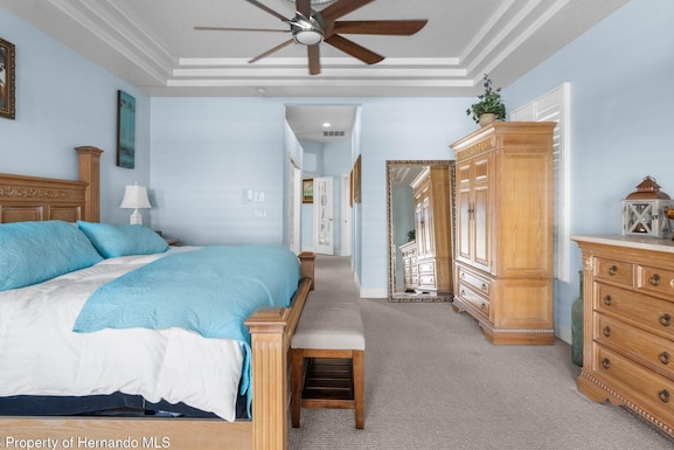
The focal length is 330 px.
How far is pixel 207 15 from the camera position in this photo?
2.88 metres

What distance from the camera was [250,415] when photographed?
53.5 inches

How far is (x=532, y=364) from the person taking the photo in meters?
2.62

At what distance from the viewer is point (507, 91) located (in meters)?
4.00

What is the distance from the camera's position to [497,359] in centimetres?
269

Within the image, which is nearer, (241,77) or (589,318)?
(589,318)

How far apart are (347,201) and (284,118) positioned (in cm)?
399

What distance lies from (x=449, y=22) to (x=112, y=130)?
366 cm

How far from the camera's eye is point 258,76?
3.81 metres

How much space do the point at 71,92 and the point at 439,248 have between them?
431 cm

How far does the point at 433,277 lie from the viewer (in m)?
4.33

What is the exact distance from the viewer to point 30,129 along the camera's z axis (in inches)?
100

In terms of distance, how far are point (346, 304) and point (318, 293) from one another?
37 cm

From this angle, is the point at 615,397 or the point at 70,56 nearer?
the point at 615,397

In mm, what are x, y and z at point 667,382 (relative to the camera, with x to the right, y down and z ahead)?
(1594, 759, 1628)

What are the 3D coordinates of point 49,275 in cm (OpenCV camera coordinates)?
(-157, 27, 177)

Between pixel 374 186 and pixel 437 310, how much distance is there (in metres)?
1.79

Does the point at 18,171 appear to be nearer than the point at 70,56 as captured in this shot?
Yes

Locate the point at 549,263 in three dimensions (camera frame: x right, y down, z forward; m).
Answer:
(1.87, 0.34, 2.92)

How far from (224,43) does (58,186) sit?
2072 millimetres

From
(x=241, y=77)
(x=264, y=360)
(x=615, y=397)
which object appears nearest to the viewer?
(x=264, y=360)

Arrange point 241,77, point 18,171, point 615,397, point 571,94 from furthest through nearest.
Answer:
point 241,77 > point 571,94 > point 18,171 > point 615,397

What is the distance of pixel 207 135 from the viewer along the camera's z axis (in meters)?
4.40
